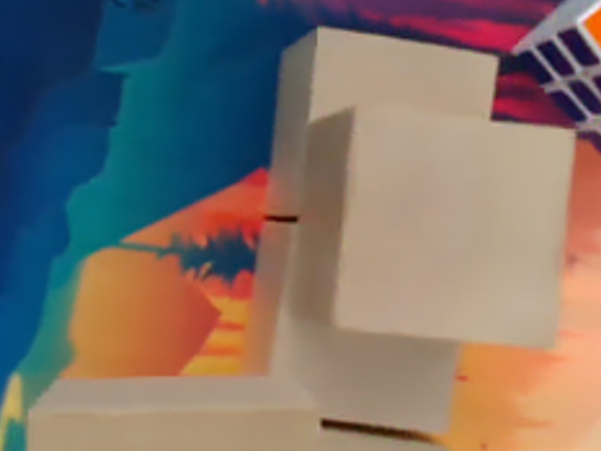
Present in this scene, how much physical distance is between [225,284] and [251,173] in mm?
41

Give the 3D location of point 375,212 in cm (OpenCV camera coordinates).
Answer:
(1.9, -0.3, 30.6)

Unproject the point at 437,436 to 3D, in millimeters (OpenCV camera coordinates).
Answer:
(49, 77, 433)

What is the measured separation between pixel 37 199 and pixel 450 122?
0.165 m

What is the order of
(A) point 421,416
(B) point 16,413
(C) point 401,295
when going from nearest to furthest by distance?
(C) point 401,295, (A) point 421,416, (B) point 16,413

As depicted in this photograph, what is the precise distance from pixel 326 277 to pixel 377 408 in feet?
0.227

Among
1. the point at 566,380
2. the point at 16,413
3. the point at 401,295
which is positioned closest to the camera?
the point at 401,295

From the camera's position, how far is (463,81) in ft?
1.224

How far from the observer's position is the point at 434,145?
309 mm

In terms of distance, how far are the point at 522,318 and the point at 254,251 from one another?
13.1 cm

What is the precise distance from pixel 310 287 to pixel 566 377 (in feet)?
0.482

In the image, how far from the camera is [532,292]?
31.5 centimetres

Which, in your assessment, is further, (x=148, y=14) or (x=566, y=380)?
(x=566, y=380)

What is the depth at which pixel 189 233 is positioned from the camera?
16.41 inches

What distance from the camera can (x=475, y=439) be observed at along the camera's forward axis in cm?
43.7

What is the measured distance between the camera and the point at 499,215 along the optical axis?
31.3 cm

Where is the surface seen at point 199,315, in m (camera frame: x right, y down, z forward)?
(-0.036, 0.033, 0.418)

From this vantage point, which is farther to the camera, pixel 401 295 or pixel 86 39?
pixel 86 39

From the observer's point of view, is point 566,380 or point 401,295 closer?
point 401,295

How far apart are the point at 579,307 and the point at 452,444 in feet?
0.226

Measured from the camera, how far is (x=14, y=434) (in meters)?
0.405

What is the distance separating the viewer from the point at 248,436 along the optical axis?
22.8cm

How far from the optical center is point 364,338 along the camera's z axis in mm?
367
